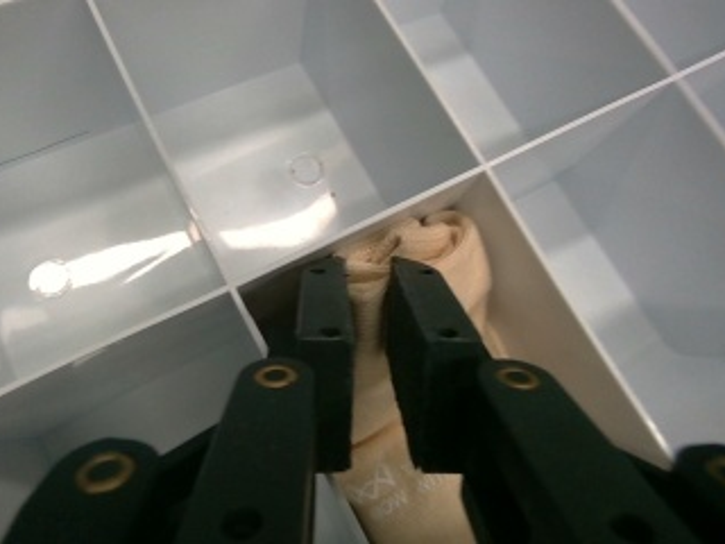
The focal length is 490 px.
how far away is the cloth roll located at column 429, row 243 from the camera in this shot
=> 9.9 centimeters
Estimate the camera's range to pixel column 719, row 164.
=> 13.1 centimeters
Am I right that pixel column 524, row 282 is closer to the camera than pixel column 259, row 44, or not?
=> Yes
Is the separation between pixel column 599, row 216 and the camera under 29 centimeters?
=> Yes
